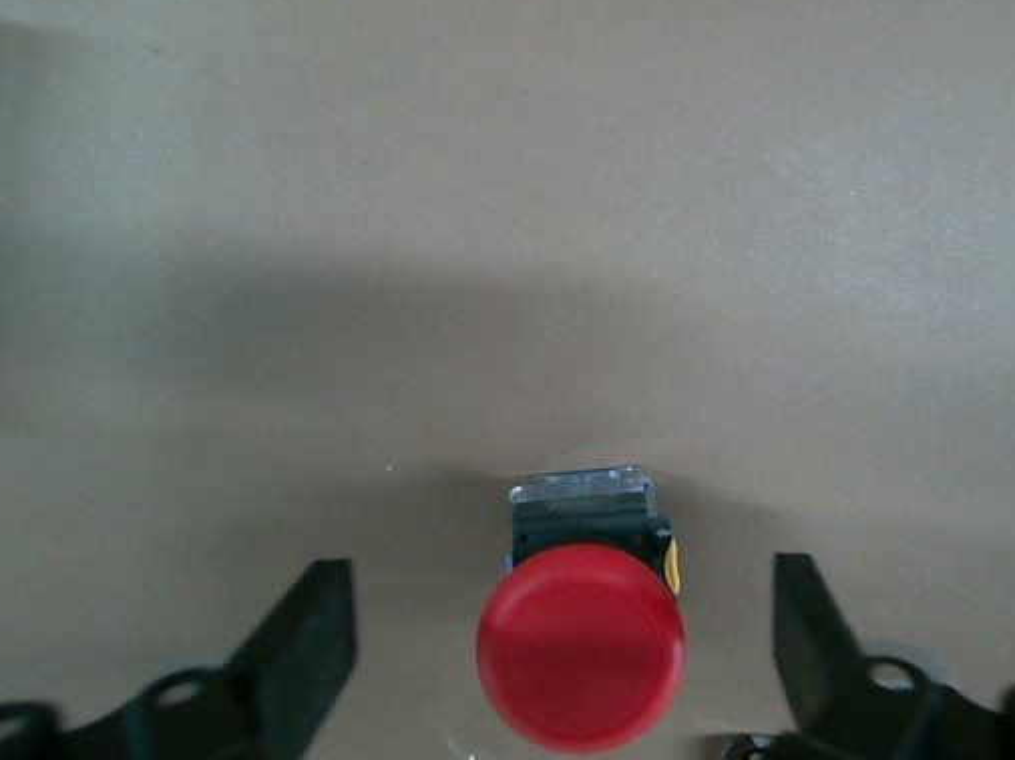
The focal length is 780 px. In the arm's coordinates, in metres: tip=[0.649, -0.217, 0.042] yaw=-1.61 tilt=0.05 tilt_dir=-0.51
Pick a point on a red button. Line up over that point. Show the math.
Red button: at (579, 648)
Spot straight below the gripper: (566, 580)
Gap right in the picture: about 0.003 m
Gap up in the picture: about -0.001 m
Picture right, in the arm's axes = (cos(yaw), sin(yaw)) = (cos(-1.61), sin(-1.61)) = (-0.039, -0.999)
Picture up, in the arm's axes = (-sin(yaw), cos(yaw)) = (0.999, -0.039)
Move = gap right * picture right + gap up * picture up = 0.003 * (-0.039, -0.999) + (-0.001) * (0.999, -0.039) = (-0.001, -0.003) m
Target = tip + move = (0.649, -0.217) + (-0.001, -0.003) = (0.648, -0.220) m
Distance to move = sqrt((-0.001)^2 + (-0.003)^2) = 0.003 m
Already lined up (within 0.02 m)? 0.003 < 0.02, so yes
